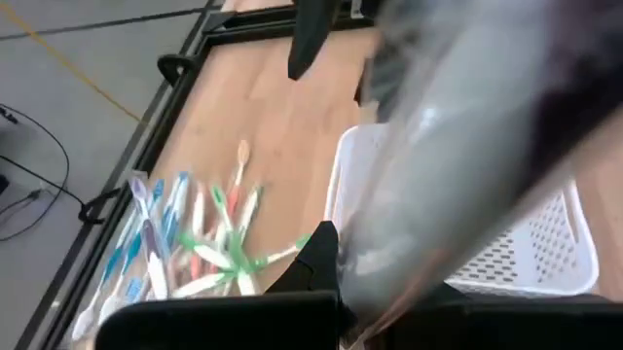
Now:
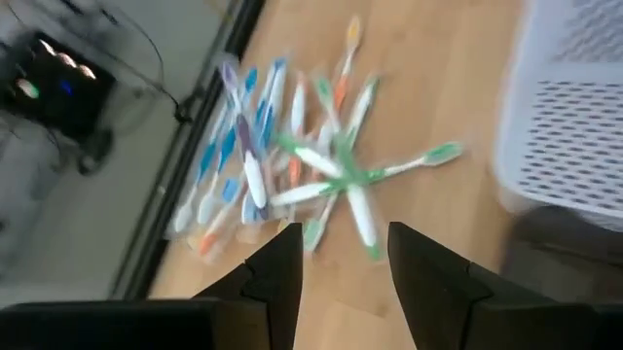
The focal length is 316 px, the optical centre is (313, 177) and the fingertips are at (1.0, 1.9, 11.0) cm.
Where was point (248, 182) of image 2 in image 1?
[151, 280]
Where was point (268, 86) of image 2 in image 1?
[173, 194]
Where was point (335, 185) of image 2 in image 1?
[228, 274]
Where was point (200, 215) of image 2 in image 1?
[101, 318]
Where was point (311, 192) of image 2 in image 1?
[208, 283]
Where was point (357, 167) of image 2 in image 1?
[246, 258]
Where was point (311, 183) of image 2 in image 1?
[208, 274]
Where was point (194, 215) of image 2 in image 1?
[95, 319]
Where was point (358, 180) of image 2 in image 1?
[246, 269]
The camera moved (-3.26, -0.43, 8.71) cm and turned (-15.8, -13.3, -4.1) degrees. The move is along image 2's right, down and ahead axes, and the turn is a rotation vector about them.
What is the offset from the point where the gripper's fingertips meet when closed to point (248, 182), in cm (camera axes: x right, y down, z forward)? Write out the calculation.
Same point in image 1: (151, 280)
Lens distortion: small, but the shift is too small to rely on once the turn is undone
Depth ≈ 29.6 cm
Right of the camera = (x - centre x) * depth / focal length = (248 - 313) * 29.6 / 316 = -6.1 cm
Down from the camera = (y - centre y) * depth / focal length = (182 - 177) * 29.6 / 316 = 0.5 cm
From the fingertips = (right, down, depth) - fingertips = (-6.1, 0.5, 29.6) - (1.0, 1.9, 11.0) = (-7.1, -1.4, 18.6) cm
Would closing now pinch that exact spot? no
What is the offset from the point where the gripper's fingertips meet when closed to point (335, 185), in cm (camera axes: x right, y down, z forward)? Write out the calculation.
Same point in image 1: (228, 274)
Lens distortion: small
With the camera's turn undone = (228, 274) rotated by (15.8, 13.3, 4.1) degrees = (302, 179)
Parallax in x = 302 - 335 = -33 px
Pixels from centre = 302 - 313 = -11 px
Depth = (focal length * move right - pixels from centre * move ahead) / parallax = (316 * (-3.26) - (-11) * 8.71) / (-33) = (-1030.16 - (-95.81)) / (-33) = -934.35 / (-33) = 28.3 cm
Right of the camera = (x - centre x) * depth / focal length = (335 - 313) * 28.3 / 316 = 2.0 cm
Down from the camera = (y - centre y) * depth / focal length = (185 - 177) * 28.3 / 316 = 0.7 cm
From the fingertips = (right, down, depth) - fingertips = (2.0, 0.7, 28.3) - (1.0, 1.9, 11.0) = (1.0, -1.2, 17.3) cm
Would closing now pinch that exact spot? no
